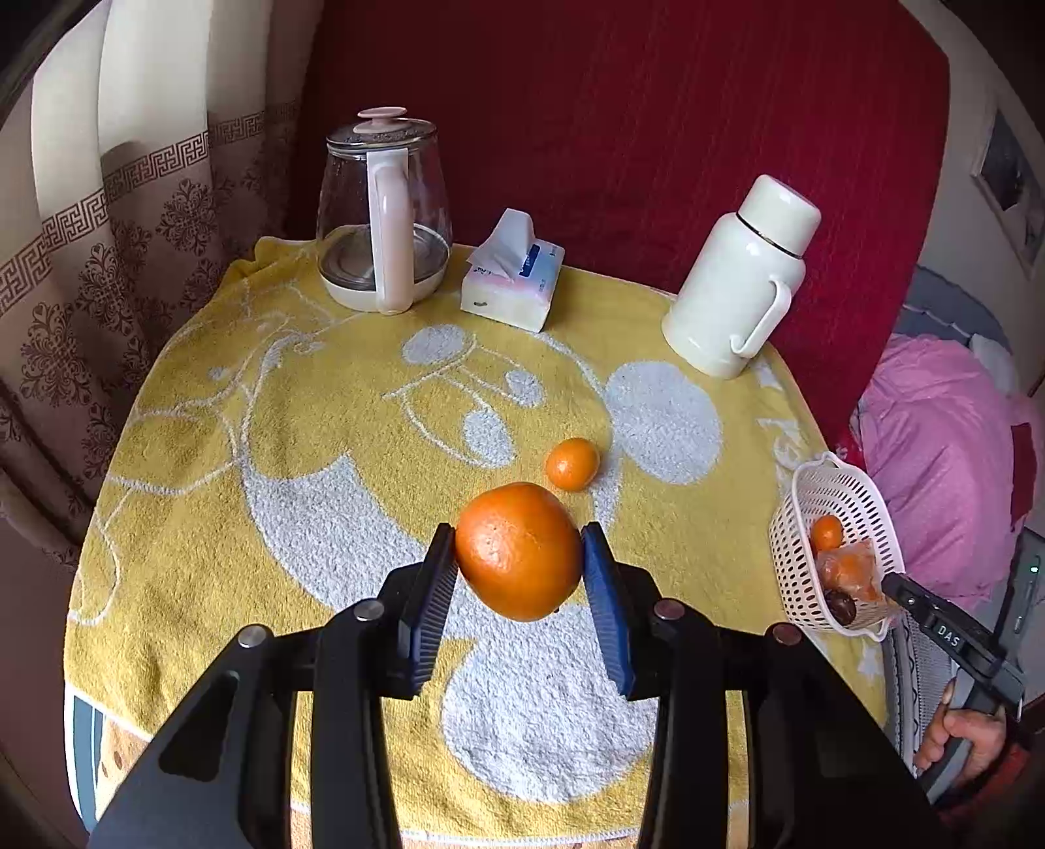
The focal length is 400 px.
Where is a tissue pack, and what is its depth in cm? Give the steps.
Pixel: (520, 299)
Endpoints: (472, 265), (553, 291)
Apparent span = √((553 - 472)² + (291 - 265)²) = 85 px
Actual span ≈ 8.7 cm
Depth = focal length × actual span / apparent span = 400 × 8.7 / 85 = 40.9 cm
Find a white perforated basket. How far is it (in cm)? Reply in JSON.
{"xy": [825, 484], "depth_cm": 31.4}
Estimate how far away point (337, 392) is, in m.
0.318
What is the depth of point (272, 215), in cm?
70.3
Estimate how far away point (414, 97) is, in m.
0.636
